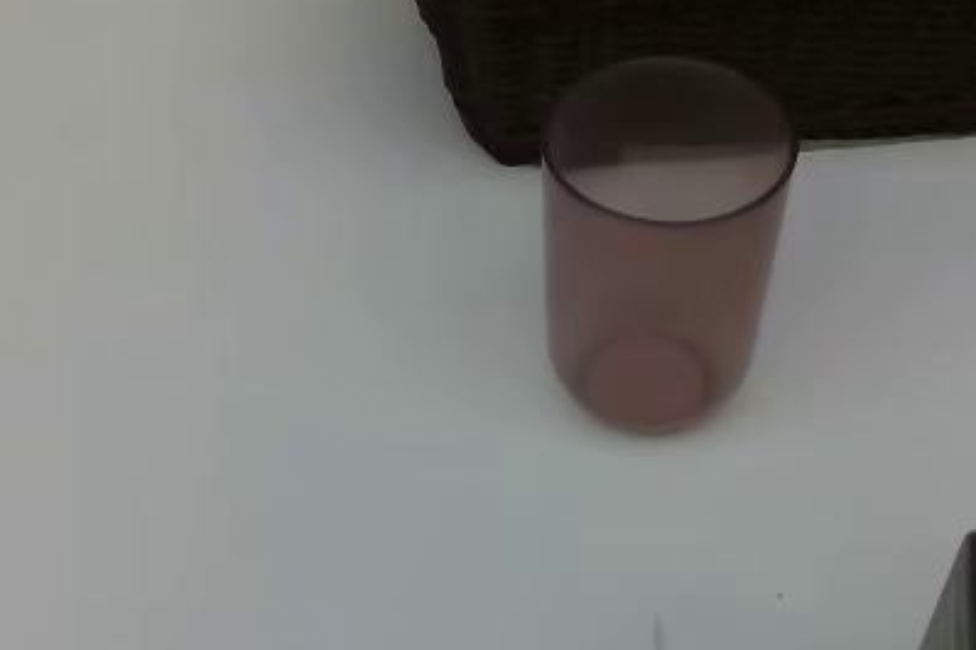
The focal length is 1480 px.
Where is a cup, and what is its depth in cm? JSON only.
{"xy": [665, 263], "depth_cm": 37.5}
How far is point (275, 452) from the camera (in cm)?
43.9
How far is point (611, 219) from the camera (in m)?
0.370
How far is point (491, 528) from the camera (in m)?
0.421
